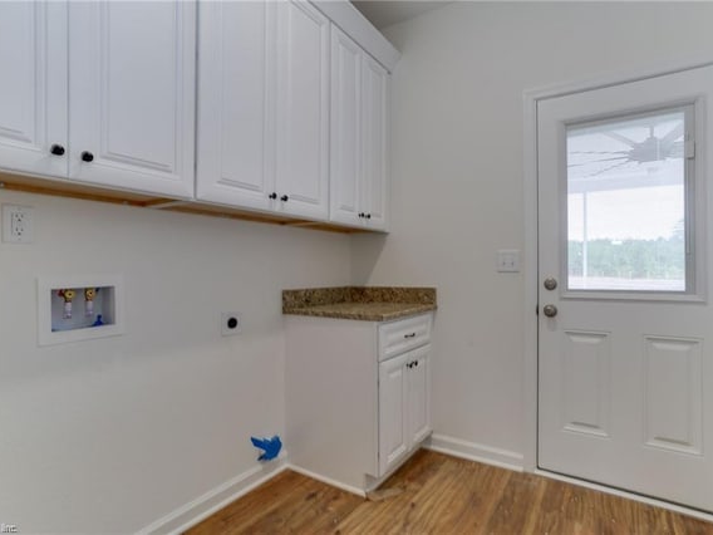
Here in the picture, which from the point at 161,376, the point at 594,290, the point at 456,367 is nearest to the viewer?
the point at 161,376

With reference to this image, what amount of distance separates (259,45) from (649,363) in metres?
2.29

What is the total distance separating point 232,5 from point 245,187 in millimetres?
696

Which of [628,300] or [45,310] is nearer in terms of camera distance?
[45,310]

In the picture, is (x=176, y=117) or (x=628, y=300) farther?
(x=628, y=300)

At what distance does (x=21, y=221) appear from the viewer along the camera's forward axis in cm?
126

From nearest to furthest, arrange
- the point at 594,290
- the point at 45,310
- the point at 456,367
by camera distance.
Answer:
1. the point at 45,310
2. the point at 594,290
3. the point at 456,367

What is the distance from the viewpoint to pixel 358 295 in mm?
2693

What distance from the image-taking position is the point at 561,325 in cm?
200

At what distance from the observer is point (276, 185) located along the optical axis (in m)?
1.74

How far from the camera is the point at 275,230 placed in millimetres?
2154

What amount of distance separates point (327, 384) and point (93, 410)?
998mm

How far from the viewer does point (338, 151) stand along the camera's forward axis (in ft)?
6.88

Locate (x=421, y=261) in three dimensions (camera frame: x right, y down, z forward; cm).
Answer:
(41, -4, 245)

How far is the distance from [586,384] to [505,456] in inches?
24.0

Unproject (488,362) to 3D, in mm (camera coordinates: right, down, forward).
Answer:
(770, 549, 2217)

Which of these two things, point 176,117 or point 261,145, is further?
point 261,145

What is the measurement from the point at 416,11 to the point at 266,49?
1265 millimetres

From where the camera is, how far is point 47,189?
4.23ft

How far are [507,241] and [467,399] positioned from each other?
0.96m

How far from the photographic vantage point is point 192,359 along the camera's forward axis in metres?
1.74

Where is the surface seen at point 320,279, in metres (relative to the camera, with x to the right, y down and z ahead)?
(-0.22, 0.08, 2.48)

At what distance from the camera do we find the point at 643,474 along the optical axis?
1813 millimetres
